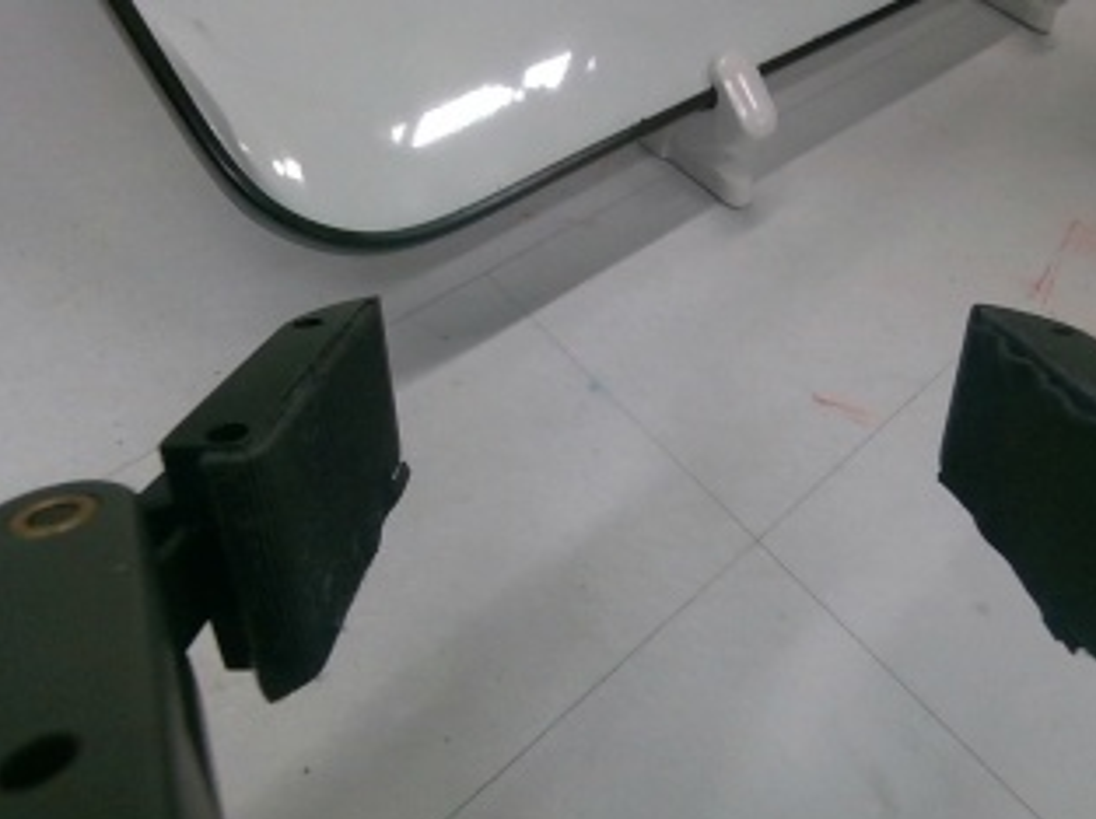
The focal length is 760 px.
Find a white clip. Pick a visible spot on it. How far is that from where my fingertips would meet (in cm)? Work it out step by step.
Where the fingertips would meet: pixel (660, 387), depth ~ 10.8 cm
White clip: pixel (705, 145), depth ~ 20.3 cm
Forward = object depth - fingertip depth = 20.3 - 10.8 = 9.5 cm
Right of the fingertips ~ 1.6 cm
Down from the fingertips ~ -6.9 cm
Total distance = sqrt(forward**2 + right**2 + down**2) = sqrt(9.5**2 + 1.6**2 + (-6.9)**2) = 11.8 cm
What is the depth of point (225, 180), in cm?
13.4
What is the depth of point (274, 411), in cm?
7.6
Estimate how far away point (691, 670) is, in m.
0.141
